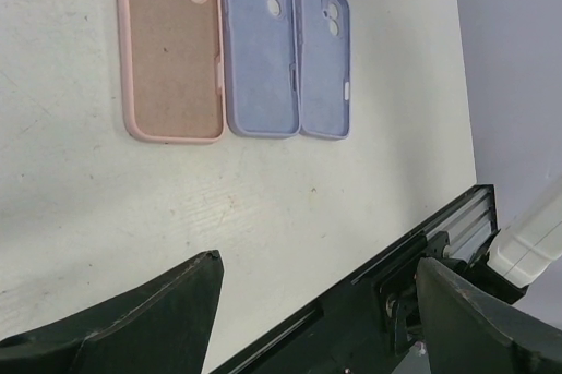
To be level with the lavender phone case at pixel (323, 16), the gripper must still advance 34.7 cm.
